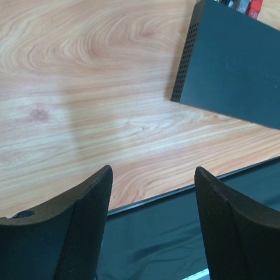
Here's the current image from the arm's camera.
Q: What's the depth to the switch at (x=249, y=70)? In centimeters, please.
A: 22.8 centimeters
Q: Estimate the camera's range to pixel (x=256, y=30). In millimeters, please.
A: 220 millimeters
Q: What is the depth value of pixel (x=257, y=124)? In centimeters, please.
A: 27.1 centimeters
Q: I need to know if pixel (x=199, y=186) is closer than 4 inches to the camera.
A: No
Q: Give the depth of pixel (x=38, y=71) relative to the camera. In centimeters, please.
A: 20.5 centimeters
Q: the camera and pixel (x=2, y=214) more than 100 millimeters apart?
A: Yes
